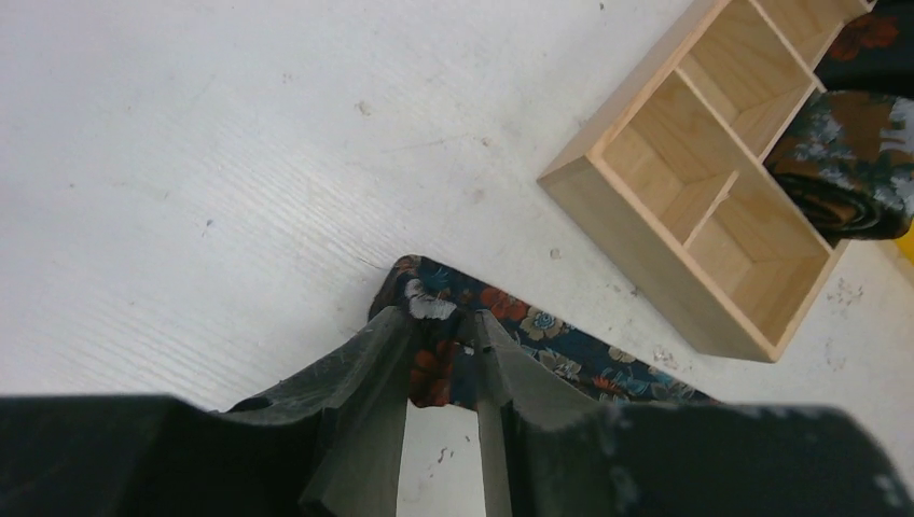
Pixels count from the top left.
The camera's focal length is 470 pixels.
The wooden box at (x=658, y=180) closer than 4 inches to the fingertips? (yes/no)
No.
